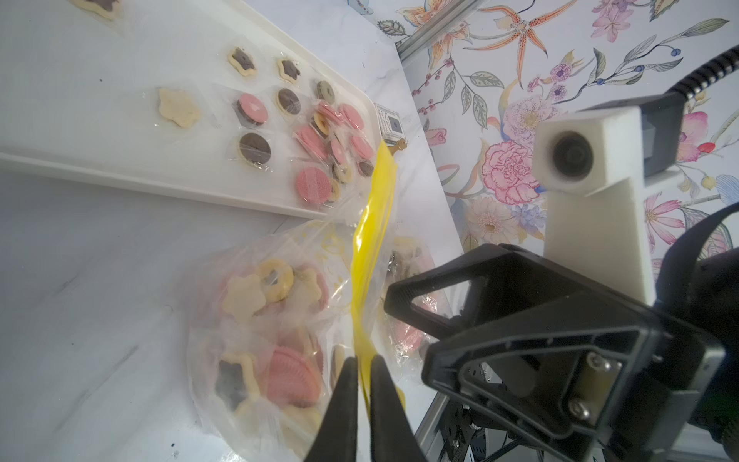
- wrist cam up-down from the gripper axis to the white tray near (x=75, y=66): up by 9.9 cm
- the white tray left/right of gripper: left
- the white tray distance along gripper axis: 14.0 cm
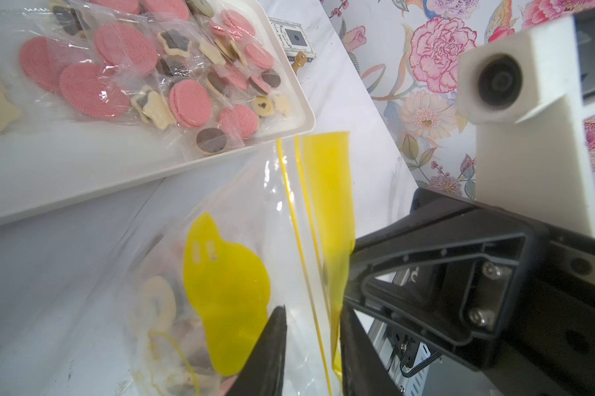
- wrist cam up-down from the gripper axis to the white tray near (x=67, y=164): up by 2.8 cm
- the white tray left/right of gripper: left
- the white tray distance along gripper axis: 10.3 cm
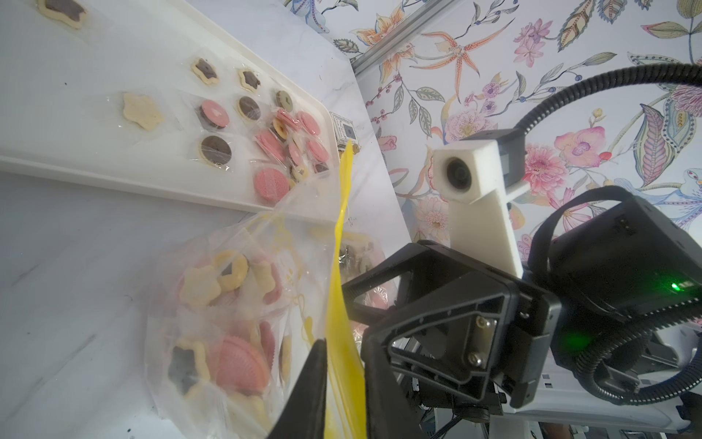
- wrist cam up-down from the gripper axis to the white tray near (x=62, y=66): up by 9.8 cm
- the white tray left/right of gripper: left
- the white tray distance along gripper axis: 15.3 cm
